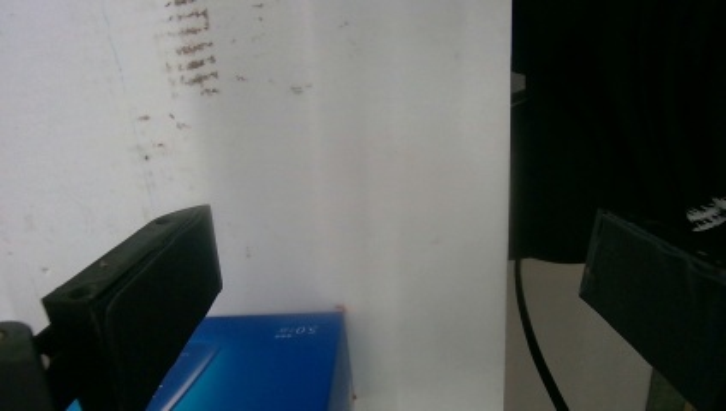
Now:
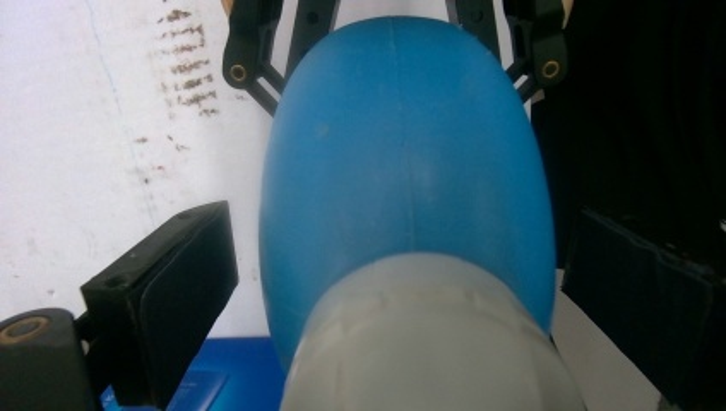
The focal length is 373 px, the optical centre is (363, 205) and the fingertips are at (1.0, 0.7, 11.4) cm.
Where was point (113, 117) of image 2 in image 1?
[118, 95]
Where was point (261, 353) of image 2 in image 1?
[253, 329]
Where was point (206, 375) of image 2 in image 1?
[198, 347]
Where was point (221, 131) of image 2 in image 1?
[221, 109]
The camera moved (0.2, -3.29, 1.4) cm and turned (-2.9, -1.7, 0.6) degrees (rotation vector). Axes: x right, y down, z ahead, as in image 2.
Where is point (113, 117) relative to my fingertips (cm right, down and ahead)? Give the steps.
Same point in image 1: (118, 95)
Lens distortion: small
Corrected for the turn = (118, 95) rotated by (2.9, 1.7, -0.6) degrees = (129, 79)
Parallax in y = 79 - 117 = -38 px
Pixels from centre = 79 - 205 = -126 px
Depth = (focal length × move down - pixels from centre × move ahead) / parallax = (373 × (-3.29) - (-126) × 1.4) / (-38) = (-1227.17 - (-176.4)) / (-38) = -1050.77 / (-38) = 27.7 cm
Right of the camera ≈ -18.8 cm
Down from the camera ≈ -6.6 cm
Offset = (right, down, depth) - fingertips = (-18.8, -6.6, 27.7) - (1.0, 0.7, 11.4) = (-19.8, -7.3, 16.3) cm
If I closed now, would that point be between the fingertips? no
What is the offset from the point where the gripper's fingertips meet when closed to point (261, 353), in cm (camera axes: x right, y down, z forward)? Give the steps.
Same point in image 1: (253, 329)
Lens distortion: small
Corrected for the turn = (253, 329) rotated by (2.9, 1.7, -0.6) degrees = (268, 309)
Parallax in y = 309 - 353 = -44 px
Pixels from centre = 309 - 205 = 104 px
Depth = (focal length × move down - pixels from centre × move ahead) / parallax = (373 × (-3.29) - 104 × 1.4) / (-44) = (-1227.17 - 145.6) / (-44) = -1372.77 / (-44) = 31.2 cm
Right of the camera = (x - centre x) × depth / focal length = (261 - 363) × 31.2 / 373 = -8.5 cm
Down from the camera = (y - centre y) × depth / focal length = (353 - 205) × 31.2 / 373 = 12.4 cm
Offset = (right, down, depth) - fingertips = (-8.5, 12.4, 31.2) - (1.0, 0.7, 11.4) = (-9.5, 11.7, 19.8) cm
If I closed now, would that point be between the fingertips? no
